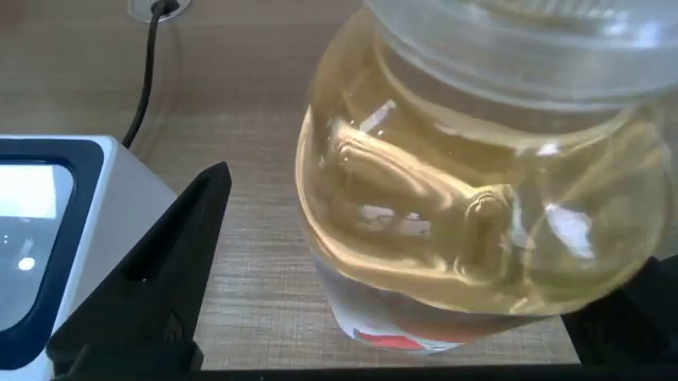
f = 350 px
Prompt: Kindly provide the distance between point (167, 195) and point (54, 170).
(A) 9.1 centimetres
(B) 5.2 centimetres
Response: (B)

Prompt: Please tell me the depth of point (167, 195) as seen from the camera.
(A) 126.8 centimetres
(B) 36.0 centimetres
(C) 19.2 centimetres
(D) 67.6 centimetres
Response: (C)

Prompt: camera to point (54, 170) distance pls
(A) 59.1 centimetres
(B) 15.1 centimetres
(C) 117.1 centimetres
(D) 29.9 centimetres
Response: (B)

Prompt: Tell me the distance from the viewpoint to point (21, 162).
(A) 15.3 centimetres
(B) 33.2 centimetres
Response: (A)

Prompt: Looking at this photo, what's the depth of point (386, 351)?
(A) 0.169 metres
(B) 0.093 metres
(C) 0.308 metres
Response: (A)

